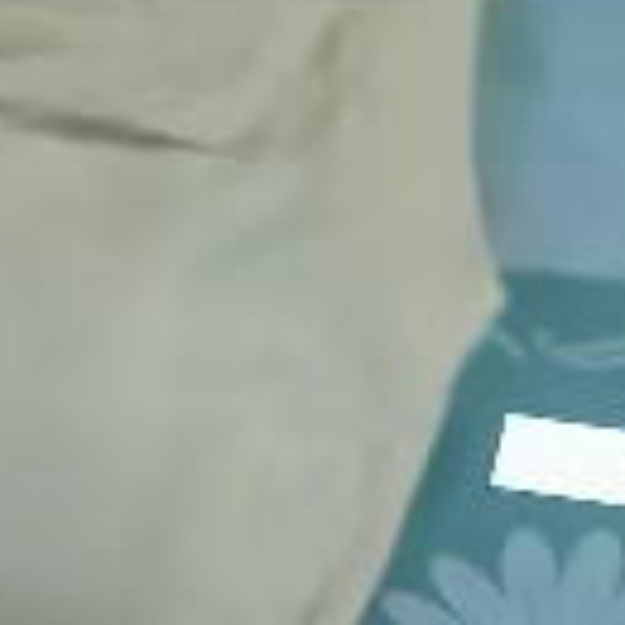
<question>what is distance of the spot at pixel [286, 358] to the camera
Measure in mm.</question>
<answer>Approximately 291 mm.</answer>
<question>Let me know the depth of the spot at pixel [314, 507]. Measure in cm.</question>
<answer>31.6 cm.</answer>
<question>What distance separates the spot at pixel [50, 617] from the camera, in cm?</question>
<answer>Roughly 34.7 cm from the viewpoint.</answer>
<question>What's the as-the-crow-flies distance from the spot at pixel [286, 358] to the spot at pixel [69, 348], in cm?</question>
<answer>Around 5.9 cm.</answer>
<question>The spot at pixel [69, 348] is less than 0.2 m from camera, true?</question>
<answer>no</answer>
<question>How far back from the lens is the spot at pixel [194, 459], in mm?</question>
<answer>About 311 mm from the camera.</answer>
